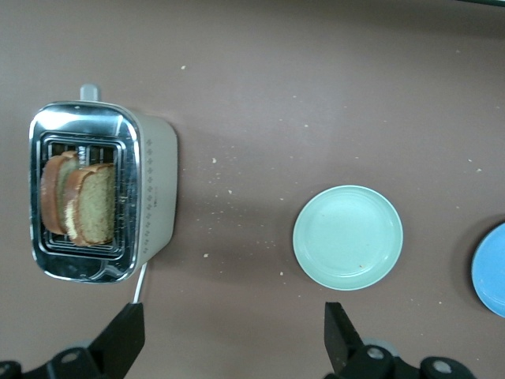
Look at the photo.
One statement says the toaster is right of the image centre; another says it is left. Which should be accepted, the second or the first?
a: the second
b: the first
a
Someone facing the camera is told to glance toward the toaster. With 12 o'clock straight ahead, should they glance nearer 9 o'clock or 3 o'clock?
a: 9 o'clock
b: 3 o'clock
b
